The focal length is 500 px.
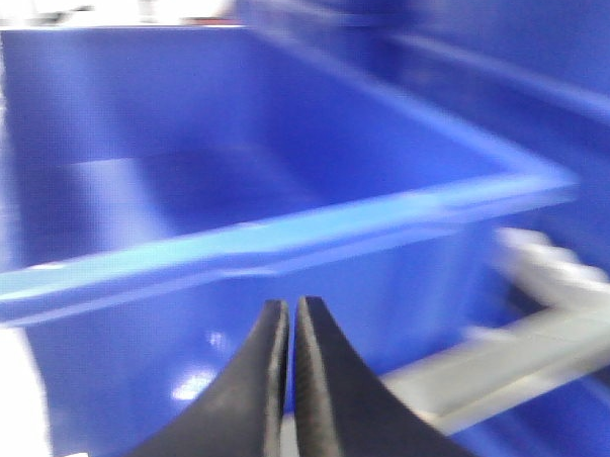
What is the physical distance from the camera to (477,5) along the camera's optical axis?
625 mm

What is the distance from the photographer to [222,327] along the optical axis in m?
0.266

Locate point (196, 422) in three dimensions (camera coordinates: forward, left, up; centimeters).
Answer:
(7.0, 1.5, -2.6)

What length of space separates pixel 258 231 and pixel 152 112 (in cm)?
48.7

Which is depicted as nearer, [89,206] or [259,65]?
[89,206]

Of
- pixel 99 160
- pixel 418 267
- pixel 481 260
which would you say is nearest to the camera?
pixel 418 267

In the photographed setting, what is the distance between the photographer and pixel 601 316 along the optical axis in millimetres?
472

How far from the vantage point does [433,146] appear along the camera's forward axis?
421 mm

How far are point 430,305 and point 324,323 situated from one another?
0.889ft

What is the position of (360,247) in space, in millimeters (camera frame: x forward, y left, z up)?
(248, -28, -9)

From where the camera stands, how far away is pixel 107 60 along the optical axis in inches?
23.56

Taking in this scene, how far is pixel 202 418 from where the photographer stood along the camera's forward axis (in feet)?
0.232

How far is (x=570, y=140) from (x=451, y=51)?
196 millimetres

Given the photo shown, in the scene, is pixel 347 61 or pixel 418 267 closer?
pixel 418 267

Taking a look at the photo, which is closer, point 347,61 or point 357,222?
point 357,222

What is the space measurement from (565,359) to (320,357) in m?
0.431

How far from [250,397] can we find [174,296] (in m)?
0.153

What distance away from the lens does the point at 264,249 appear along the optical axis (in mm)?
243

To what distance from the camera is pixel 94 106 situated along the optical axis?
62.3cm

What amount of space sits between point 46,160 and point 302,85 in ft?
1.077

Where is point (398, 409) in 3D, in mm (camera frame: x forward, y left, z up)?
(75, -14, -27)

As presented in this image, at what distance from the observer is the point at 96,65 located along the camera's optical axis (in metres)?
0.595

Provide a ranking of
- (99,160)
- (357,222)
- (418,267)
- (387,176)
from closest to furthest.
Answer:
(357,222) → (418,267) → (387,176) → (99,160)
